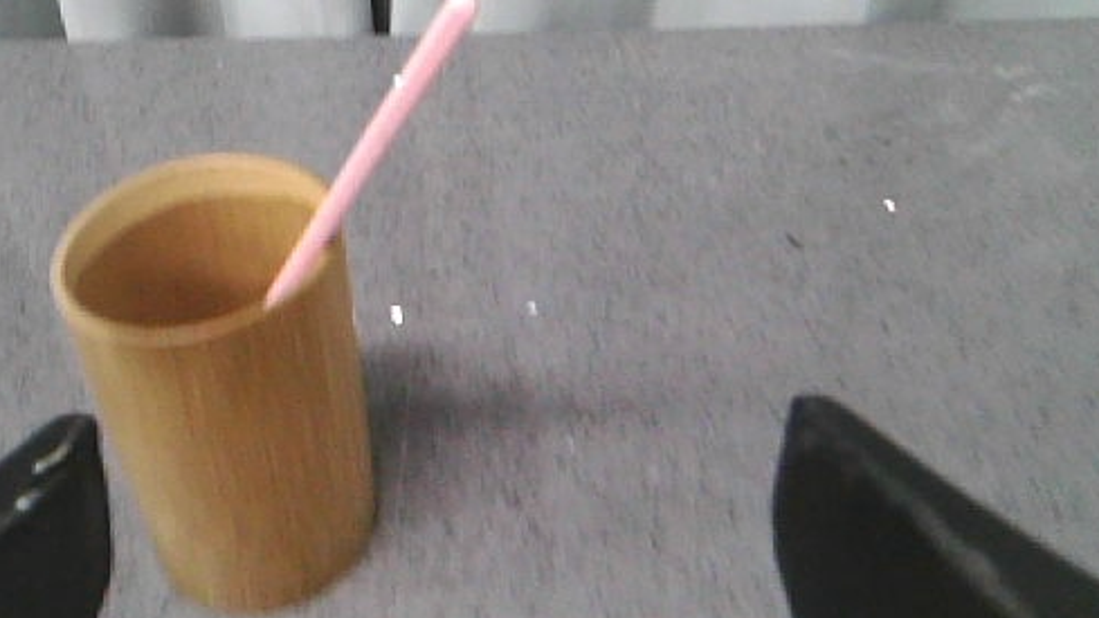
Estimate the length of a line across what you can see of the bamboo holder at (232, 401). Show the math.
Actual span ~ 14.6 cm
Edge pixels: (164, 165), (307, 596)
Apparent span = sqrt((307 - 164)**2 + (596 - 165)**2) = 454 px
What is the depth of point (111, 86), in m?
0.627
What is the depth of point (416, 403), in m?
0.432
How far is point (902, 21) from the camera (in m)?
0.653
